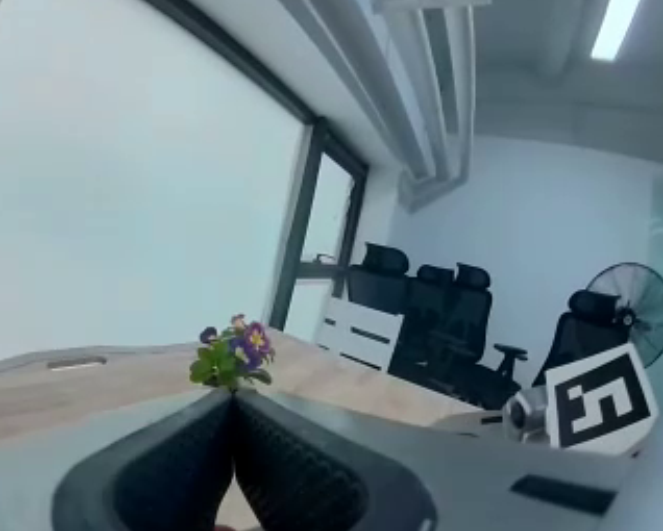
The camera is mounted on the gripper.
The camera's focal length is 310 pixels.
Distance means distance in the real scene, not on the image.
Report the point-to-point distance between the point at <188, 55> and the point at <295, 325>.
1.68 metres

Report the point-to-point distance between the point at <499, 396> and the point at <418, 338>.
0.64 metres

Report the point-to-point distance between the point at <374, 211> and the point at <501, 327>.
1.78 metres

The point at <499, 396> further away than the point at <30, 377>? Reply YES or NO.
YES

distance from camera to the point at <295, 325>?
2.08 metres

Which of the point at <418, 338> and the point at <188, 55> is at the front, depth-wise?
the point at <188, 55>

